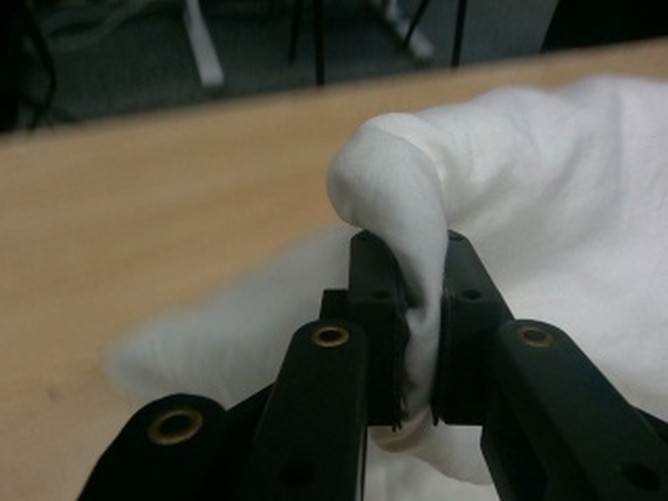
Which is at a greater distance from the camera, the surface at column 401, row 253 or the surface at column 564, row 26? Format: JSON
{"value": "surface at column 564, row 26"}
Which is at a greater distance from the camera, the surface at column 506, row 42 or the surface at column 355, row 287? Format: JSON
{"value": "surface at column 506, row 42"}
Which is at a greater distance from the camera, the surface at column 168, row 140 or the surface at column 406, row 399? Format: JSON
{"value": "surface at column 168, row 140"}
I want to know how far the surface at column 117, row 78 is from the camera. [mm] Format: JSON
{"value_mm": 1501}
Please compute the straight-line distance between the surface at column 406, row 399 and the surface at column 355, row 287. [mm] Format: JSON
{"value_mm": 24}
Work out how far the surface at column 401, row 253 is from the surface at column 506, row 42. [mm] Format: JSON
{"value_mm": 2026}
